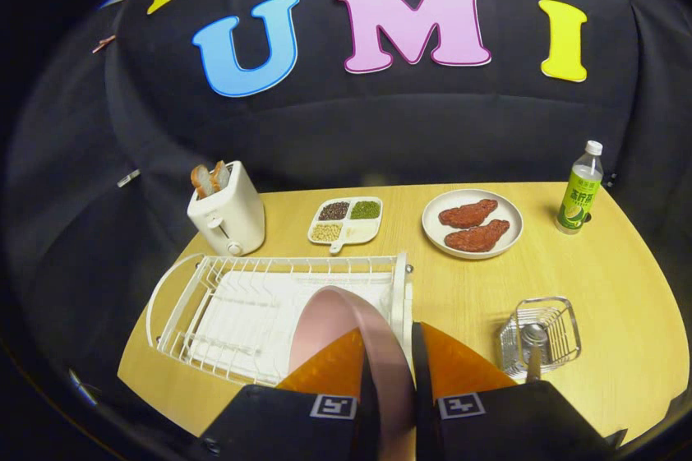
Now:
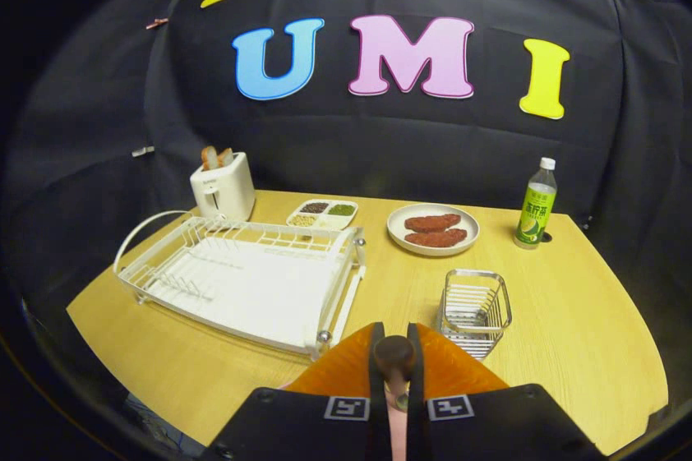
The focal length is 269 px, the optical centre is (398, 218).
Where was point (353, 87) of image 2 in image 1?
[350, 65]
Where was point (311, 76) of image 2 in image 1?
[296, 60]
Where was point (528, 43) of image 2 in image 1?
[542, 3]
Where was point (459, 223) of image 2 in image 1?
[497, 210]
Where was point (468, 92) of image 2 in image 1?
[486, 58]
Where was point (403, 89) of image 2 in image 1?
[411, 60]
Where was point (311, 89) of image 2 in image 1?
[300, 74]
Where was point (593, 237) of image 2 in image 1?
[620, 198]
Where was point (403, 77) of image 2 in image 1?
[409, 47]
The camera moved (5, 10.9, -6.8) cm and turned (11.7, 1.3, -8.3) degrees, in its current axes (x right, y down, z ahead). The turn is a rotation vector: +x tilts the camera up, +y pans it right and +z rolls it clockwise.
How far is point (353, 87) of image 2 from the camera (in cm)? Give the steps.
In image 1: (350, 65)
Lens distortion: too large to triangulate
Estimated depth ≈ 62.6 cm
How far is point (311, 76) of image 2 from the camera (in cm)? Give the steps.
In image 1: (296, 60)
Lens distortion: too large to triangulate
Estimated depth ≈ 61.3 cm
